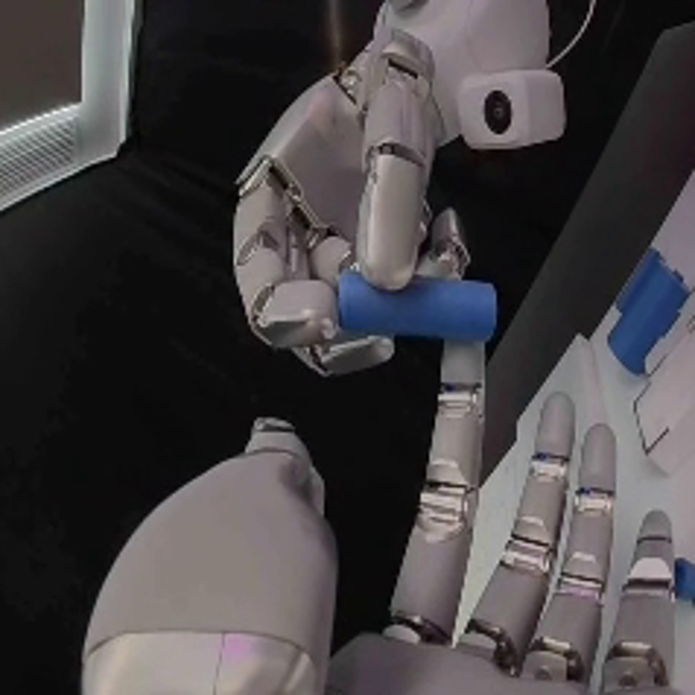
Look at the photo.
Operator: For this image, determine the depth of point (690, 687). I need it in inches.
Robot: 4 in
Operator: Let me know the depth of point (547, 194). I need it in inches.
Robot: 39 in
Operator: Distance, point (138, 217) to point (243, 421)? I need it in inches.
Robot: 33 in
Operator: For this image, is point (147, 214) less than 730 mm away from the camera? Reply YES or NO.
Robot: NO
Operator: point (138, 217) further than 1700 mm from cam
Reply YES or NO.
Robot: NO
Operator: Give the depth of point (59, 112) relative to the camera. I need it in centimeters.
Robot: 126 cm
